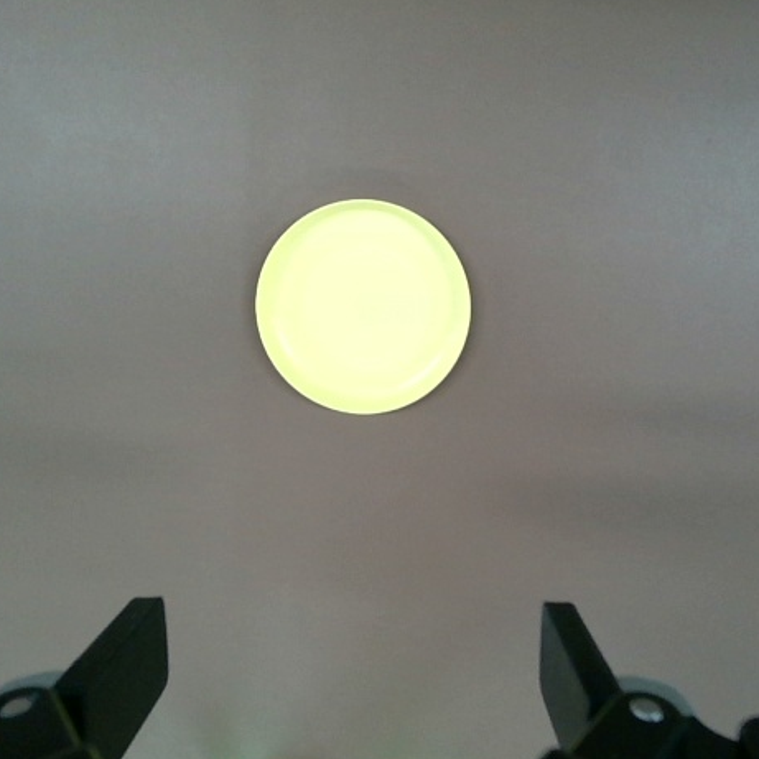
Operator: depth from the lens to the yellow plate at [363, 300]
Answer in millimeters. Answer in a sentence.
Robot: The camera is separated from the yellow plate at [363, 300] by 559 mm.
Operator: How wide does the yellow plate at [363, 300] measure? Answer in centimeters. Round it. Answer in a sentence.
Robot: The width of the yellow plate at [363, 300] is 18 cm.
